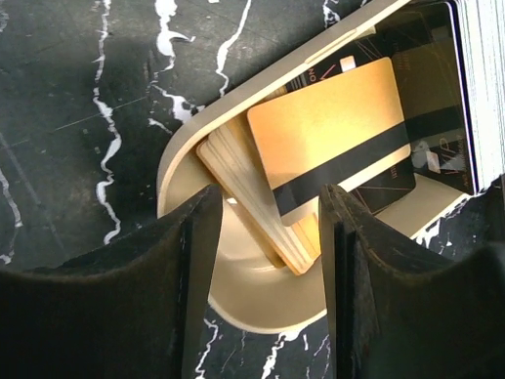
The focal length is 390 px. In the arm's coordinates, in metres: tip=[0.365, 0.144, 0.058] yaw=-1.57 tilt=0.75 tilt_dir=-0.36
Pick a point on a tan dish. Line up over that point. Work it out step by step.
Tan dish: pixel (261, 298)
Spot straight below the gripper: (255, 177)
Gap right in the picture ~ 0.002 m
Gap up in the picture ~ -0.058 m
Picture right, in the arm's axes = (cos(yaw), sin(yaw)) = (cos(-1.57), sin(-1.57)) = (0.001, -1.000)
Picture up, in the arm's axes = (-sin(yaw), cos(yaw)) = (1.000, 0.001)
Move = gap right * picture right + gap up * picture up = 0.002 * (0.001, -1.000) + (-0.058) * (1.000, 0.001) = (-0.058, -0.002) m
Target = tip + move = (0.365, 0.144) + (-0.058, -0.002) = (0.307, 0.142) m
Distance to move = sqrt((-0.058)**2 + (-0.002)**2) = 0.058 m
Lined up to begin with (within 0.02 m)? 0.058 >= 0.02, so no
